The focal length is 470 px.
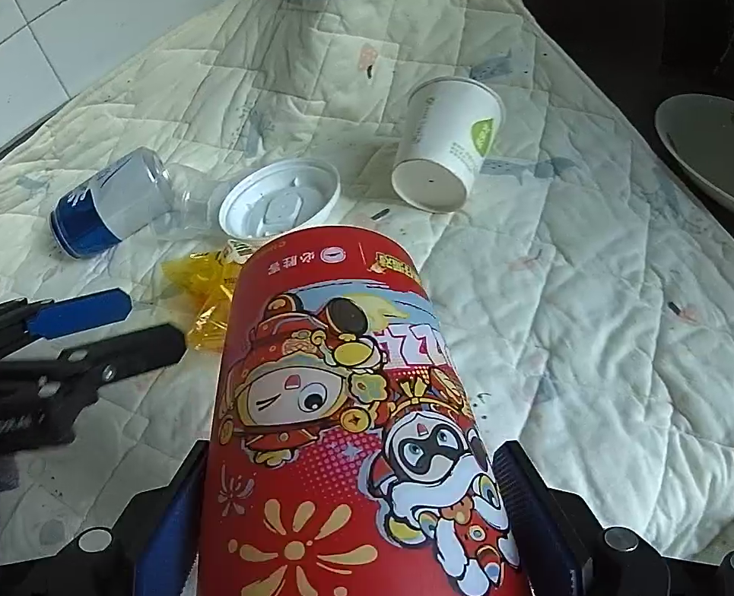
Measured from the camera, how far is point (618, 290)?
0.248m

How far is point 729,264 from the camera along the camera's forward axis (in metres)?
0.240

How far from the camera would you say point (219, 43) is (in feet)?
1.317

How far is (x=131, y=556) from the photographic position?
6.7 centimetres

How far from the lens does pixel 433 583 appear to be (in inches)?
2.60

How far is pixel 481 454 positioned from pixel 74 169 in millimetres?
502

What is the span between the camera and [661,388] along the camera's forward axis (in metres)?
0.206

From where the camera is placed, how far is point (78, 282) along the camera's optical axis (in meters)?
0.366

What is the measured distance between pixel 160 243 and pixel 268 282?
29.7 centimetres

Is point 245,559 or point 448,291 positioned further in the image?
point 448,291

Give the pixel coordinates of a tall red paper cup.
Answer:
(348,458)

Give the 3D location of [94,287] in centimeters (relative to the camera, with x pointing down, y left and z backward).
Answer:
(-1.2, 23.4, -35.5)

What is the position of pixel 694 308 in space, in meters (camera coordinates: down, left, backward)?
(0.003, -0.194, -0.228)

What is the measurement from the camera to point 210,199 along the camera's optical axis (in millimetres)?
388

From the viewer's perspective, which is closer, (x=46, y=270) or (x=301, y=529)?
(x=301, y=529)

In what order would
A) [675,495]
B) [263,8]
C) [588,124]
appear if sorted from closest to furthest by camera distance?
[675,495] → [588,124] → [263,8]

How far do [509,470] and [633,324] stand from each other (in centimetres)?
17.8

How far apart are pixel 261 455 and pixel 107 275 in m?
0.348
